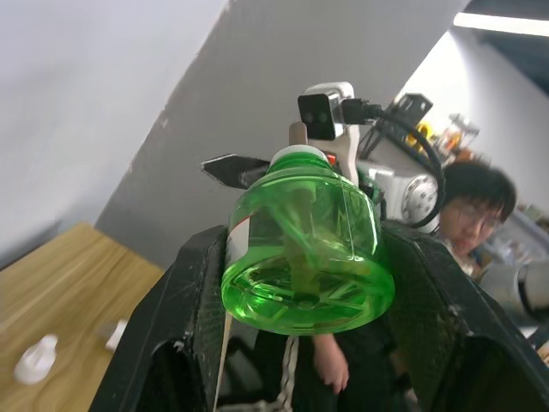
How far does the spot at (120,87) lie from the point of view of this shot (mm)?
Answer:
425 mm.
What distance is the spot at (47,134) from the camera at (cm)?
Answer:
Looks like 33.3 cm.
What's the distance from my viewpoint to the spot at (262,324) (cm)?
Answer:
Close to 9.6 cm.
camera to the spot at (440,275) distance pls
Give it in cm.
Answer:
Estimated at 6.7 cm.
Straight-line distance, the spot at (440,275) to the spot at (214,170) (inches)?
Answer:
Estimated: 9.2 in.
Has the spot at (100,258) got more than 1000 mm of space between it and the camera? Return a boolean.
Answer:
False
